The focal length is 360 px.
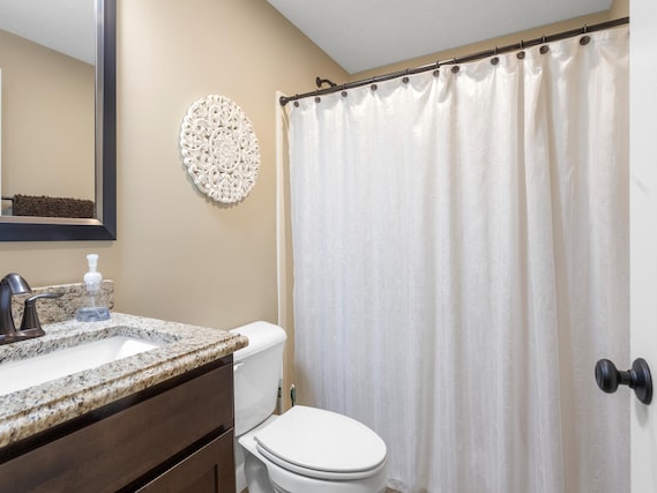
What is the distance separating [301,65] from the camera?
2.11 m

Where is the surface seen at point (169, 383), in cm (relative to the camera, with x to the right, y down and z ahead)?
(-32, 28, 71)

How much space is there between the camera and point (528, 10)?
193 cm

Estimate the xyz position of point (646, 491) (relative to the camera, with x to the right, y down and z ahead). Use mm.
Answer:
(566, 437, 650)

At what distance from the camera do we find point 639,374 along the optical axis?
0.66 metres

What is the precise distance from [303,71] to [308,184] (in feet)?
2.46

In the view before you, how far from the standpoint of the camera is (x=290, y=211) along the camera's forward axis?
2.01 m

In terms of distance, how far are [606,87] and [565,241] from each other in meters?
0.57

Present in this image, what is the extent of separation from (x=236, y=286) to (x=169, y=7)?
1.16 metres

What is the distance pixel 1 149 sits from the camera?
92cm

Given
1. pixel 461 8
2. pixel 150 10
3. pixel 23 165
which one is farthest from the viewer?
pixel 461 8

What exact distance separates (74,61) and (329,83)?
140cm

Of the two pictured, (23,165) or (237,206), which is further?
(237,206)

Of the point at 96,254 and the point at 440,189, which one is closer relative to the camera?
the point at 96,254

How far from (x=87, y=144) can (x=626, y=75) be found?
1832 millimetres

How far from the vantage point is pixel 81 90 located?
3.54 feet

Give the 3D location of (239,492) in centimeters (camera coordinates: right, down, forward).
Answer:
(-40, 109, 157)

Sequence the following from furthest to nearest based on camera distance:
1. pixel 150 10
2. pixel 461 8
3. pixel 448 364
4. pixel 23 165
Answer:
1. pixel 461 8
2. pixel 448 364
3. pixel 150 10
4. pixel 23 165

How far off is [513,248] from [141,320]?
1.38 metres

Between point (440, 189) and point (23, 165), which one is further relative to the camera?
point (440, 189)

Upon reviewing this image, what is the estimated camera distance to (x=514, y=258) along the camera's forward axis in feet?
4.77

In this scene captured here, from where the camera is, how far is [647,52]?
651 millimetres

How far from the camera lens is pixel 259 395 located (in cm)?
146
